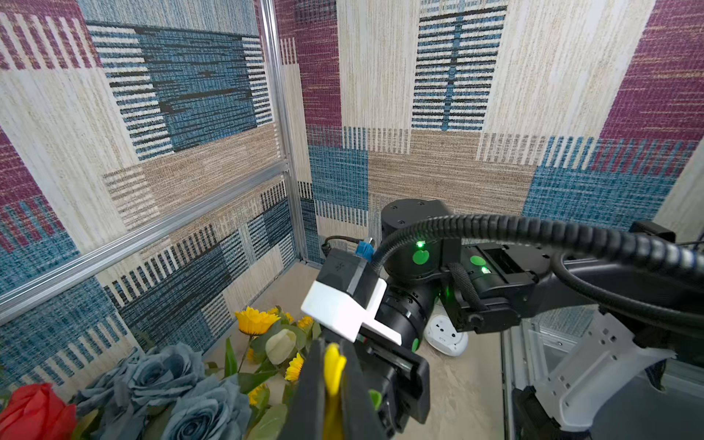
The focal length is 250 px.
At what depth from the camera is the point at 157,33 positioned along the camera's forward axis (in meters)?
0.470

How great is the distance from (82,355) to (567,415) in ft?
2.800

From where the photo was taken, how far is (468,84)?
0.533 m

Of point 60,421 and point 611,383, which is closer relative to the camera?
point 60,421

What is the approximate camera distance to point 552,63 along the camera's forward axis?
463 mm

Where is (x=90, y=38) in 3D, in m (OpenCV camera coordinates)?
(-0.400, -0.262, 0.391)

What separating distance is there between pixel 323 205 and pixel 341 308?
29.34 inches

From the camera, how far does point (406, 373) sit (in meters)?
0.186

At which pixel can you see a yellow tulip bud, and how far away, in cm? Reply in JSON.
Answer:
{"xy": [334, 365], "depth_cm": 7.8}

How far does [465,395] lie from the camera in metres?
0.570

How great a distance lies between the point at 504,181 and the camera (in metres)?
0.585

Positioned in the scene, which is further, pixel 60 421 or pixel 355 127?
pixel 355 127

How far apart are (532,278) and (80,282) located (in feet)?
2.161

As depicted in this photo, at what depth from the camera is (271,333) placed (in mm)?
371

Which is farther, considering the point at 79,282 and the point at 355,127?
the point at 355,127

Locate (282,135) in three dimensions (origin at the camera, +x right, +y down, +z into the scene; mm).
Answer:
(-193, -244, 819)

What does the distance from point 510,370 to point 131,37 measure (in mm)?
1029

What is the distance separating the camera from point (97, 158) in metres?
0.430
